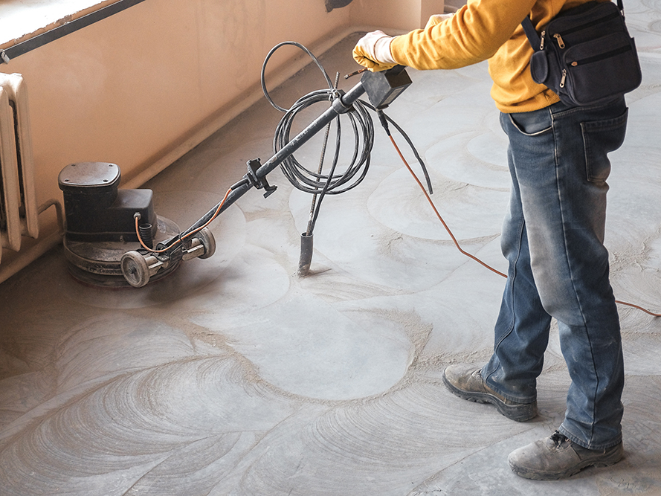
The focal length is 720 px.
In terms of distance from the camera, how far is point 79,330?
2.32 metres

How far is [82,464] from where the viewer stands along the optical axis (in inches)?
72.3

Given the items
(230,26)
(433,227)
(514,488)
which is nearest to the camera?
(514,488)

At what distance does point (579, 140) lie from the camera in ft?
4.79

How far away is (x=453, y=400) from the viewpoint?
2052 millimetres

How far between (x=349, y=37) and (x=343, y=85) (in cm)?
70

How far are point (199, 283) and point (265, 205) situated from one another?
0.61 m

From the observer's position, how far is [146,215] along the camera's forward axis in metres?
2.49

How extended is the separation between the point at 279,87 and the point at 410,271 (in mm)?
1887

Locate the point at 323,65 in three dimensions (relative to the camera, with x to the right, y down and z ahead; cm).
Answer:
(-5, -112, 438)

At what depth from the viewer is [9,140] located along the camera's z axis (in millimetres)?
2255

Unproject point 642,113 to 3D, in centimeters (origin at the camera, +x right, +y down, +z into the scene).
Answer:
(159, -69, 366)

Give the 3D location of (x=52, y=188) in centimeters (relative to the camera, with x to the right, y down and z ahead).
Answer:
(-106, -23, 273)

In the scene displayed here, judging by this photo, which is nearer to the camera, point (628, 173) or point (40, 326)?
point (40, 326)

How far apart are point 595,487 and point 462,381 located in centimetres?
44

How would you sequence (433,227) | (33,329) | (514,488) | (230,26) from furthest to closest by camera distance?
(230,26) > (433,227) > (33,329) > (514,488)

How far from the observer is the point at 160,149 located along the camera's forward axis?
3.31m

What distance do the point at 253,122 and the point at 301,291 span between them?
1.48 metres

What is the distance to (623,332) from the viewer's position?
7.57 ft

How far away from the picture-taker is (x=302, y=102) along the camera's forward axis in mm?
2260

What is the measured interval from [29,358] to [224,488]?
836 mm

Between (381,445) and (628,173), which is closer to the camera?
(381,445)

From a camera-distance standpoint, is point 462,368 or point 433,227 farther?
point 433,227
